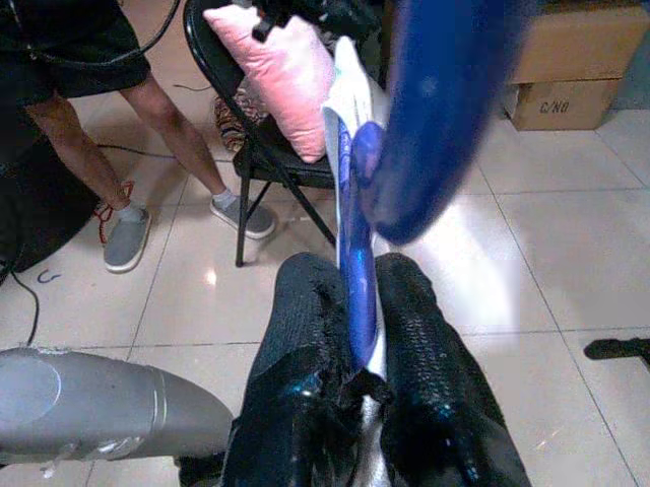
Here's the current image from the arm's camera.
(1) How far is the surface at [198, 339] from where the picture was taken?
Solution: Somewhere near 1081 mm.
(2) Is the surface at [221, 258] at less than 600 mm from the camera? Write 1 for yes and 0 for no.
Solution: 0
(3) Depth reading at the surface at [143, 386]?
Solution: It's 395 mm away.
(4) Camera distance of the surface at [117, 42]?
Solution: I'd say 900 mm.
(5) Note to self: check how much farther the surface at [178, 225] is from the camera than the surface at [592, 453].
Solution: Roughly 576 mm farther from the camera.
